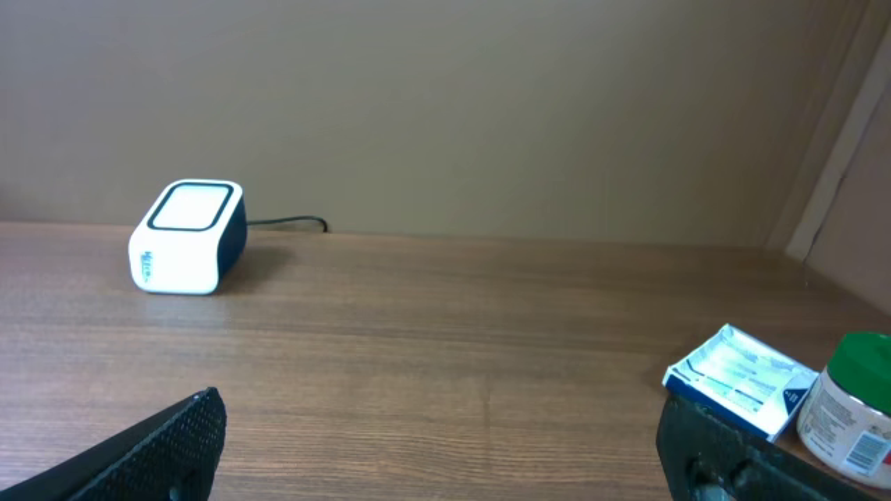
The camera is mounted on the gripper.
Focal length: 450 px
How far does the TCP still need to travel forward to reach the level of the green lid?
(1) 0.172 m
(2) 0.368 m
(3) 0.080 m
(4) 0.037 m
1
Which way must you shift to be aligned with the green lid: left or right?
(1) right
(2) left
1
